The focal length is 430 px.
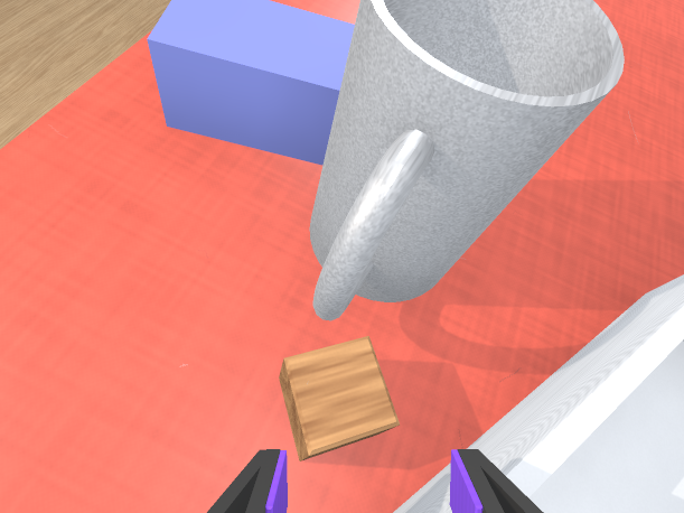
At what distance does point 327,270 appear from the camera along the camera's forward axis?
0.107 meters

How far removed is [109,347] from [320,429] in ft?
0.280

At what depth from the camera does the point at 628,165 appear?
261 mm

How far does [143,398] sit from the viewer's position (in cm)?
15.1

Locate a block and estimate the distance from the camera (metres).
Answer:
[250,71], 0.174 metres

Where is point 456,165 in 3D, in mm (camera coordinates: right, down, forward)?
(29, -23, 109)

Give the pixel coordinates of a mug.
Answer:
[447, 126]

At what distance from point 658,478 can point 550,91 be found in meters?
0.156

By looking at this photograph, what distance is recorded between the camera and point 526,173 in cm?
11.7

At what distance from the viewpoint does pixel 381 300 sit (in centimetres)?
18.5

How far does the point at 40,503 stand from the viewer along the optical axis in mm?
132

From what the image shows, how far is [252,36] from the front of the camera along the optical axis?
7.14 inches

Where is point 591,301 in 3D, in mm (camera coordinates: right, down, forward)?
(122, 22, 207)

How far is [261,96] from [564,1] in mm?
117

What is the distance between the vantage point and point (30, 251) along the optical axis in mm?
168

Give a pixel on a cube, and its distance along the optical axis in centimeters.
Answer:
[336, 397], 13.4 centimeters
